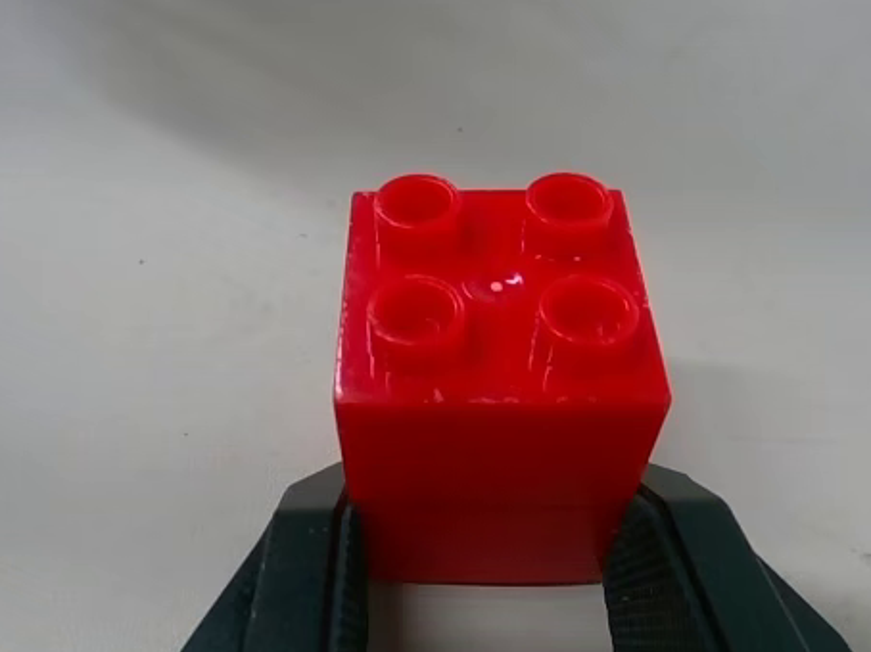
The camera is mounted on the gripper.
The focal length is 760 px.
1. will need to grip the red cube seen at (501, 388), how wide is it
3.0 centimeters
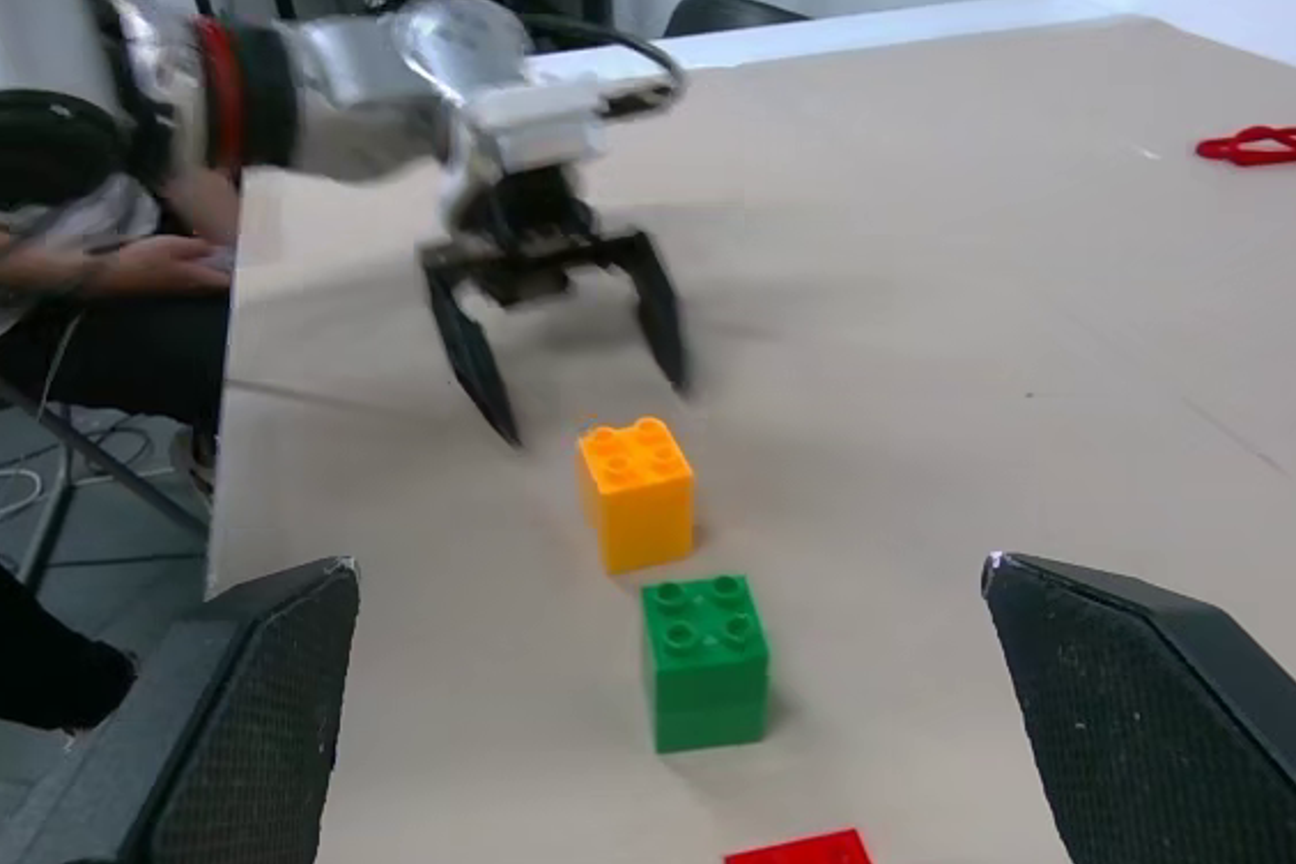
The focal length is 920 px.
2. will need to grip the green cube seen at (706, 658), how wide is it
3.1 centimeters
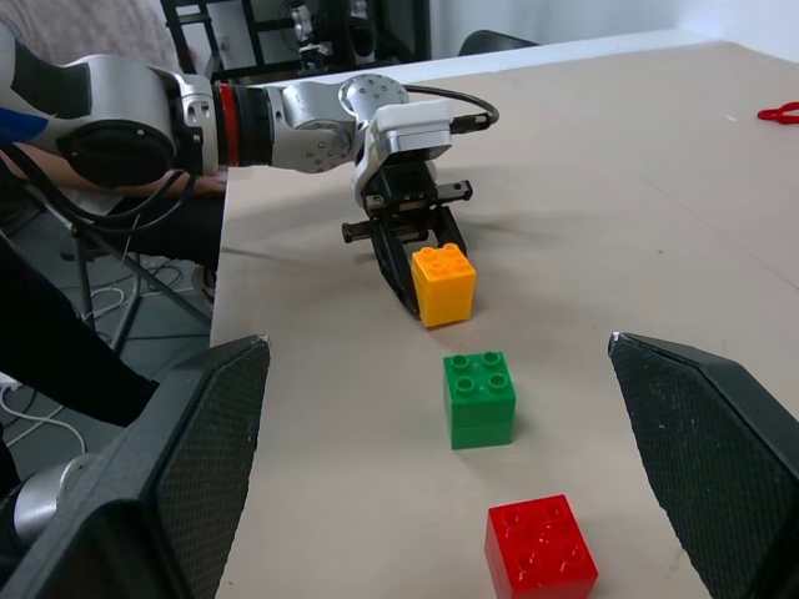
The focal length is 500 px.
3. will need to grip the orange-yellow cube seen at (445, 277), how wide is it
3.7 centimeters
